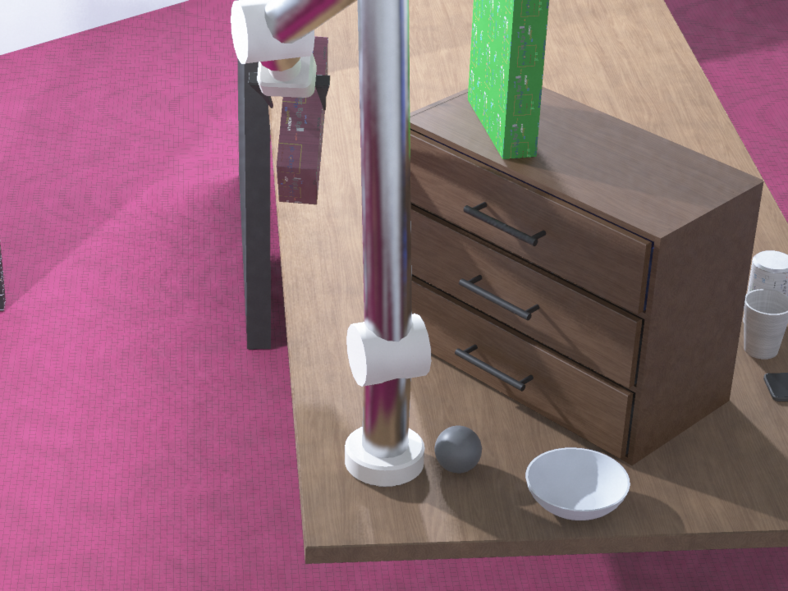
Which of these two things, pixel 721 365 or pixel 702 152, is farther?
pixel 702 152

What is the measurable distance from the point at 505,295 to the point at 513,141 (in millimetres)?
229

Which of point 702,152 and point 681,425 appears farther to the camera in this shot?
point 702,152

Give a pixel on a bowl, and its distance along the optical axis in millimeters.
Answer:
(577,483), 2578 millimeters

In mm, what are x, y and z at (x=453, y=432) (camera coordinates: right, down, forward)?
(83, 192, 2568)

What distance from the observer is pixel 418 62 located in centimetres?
377.1

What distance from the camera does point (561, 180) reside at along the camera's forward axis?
100.77 inches

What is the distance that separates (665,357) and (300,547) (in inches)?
43.06

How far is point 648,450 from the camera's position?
2.643 m

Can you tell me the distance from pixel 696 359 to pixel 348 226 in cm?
77.9

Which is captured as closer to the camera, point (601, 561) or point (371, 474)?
point (371, 474)

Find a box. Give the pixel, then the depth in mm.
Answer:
[302,139], 2715 mm

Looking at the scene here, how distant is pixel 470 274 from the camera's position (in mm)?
2705

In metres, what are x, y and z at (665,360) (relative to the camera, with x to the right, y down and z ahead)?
(0.379, 0.091, 2.573)

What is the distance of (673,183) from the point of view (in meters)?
2.562

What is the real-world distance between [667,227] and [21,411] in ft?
5.789

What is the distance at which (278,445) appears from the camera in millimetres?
3702

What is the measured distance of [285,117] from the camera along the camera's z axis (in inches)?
107.19

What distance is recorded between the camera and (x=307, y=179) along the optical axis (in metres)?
2.747
